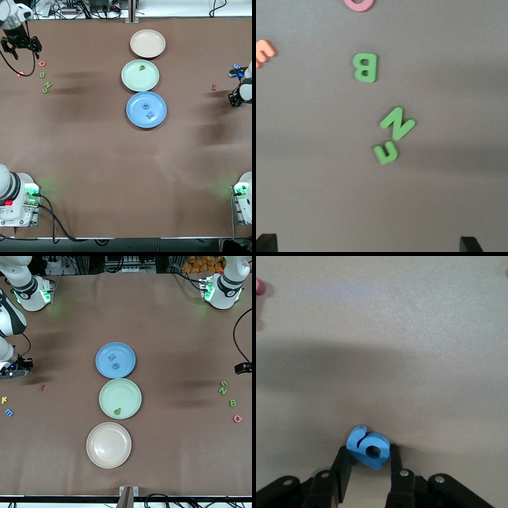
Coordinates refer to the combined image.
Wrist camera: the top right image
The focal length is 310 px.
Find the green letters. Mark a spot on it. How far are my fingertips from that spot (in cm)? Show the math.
Where the fingertips would meet: at (369, 251), depth ≈ 16.4 cm
Green letters: at (395, 123), depth ≈ 35.6 cm
Forward = object depth - fingertip depth = 35.6 - 16.4 = 19.2 cm
Right of the fingertips ≈ 1.9 cm
Down from the fingertips ≈ -7.5 cm
Distance = sqrt(forward^2 + right^2 + down^2) = sqrt(19.2^2 + 1.9^2 + (-7.5)^2) = 20.7 cm
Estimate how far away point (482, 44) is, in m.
0.33
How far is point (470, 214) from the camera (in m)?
0.39
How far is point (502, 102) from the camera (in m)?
0.35
